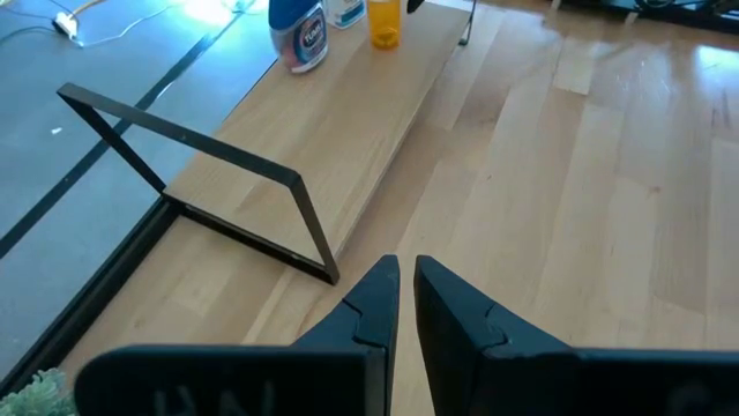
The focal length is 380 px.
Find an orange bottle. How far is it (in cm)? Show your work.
Pixel: (381, 30)
Edge pixels: (368, 24), (400, 24)
Apparent size = 400 - 368 = 32 px
Real size ≈ 4.0 cm
Distance from the camera = focal length * real size / apparent size = 380 * 4.0 / 32 = 47.5 cm
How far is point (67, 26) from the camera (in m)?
2.199
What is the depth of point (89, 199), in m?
1.496
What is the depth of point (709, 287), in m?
0.348
